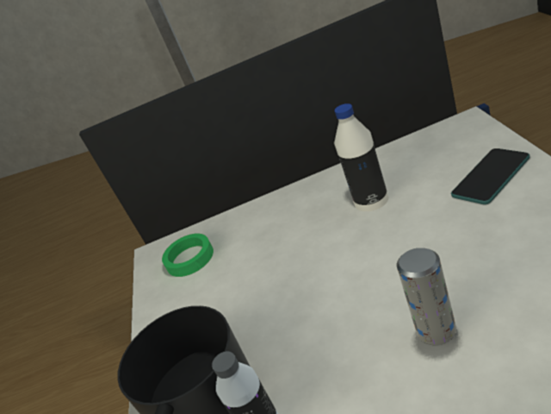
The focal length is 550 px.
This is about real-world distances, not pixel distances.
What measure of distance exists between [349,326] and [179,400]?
0.272 meters

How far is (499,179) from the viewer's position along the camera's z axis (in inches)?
37.94

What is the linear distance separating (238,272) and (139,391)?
0.289 meters

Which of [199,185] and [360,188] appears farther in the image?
[199,185]

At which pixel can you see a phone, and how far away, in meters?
[490, 176], 0.980 meters

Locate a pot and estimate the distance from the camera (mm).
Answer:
(177, 362), 876 mm

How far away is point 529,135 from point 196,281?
1.761 m

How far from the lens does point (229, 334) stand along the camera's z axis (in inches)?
29.75

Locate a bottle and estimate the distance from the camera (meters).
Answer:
(240,386), 0.666 meters

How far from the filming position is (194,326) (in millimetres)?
853

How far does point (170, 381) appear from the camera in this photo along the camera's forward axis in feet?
2.787

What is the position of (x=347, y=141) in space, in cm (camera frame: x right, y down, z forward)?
(12.3, -11.3, 95.6)

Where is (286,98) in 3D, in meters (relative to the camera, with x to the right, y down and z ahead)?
(0.024, -0.242, 1.245)

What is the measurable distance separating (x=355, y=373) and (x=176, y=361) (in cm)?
29.3

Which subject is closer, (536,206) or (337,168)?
(536,206)

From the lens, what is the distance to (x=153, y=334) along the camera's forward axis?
0.837 meters

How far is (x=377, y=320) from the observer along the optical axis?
814mm

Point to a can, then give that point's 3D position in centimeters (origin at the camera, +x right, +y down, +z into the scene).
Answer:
(427,296), at (18.8, 11.0, 69.0)

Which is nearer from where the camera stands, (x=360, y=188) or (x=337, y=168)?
(x=360, y=188)

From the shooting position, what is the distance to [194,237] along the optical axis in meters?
1.118

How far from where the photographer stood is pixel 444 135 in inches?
45.23
